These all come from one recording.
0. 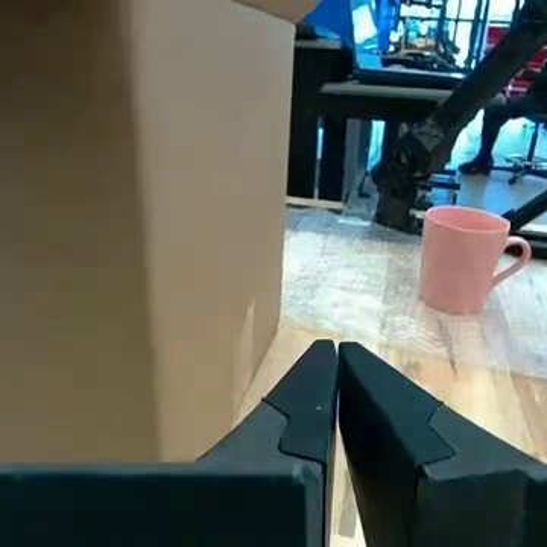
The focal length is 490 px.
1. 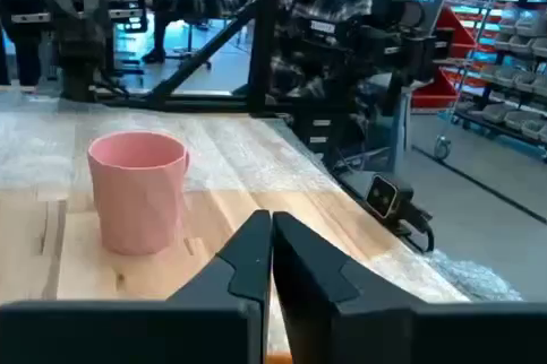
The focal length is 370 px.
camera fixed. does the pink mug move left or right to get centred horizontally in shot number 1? right
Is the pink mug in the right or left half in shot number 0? right
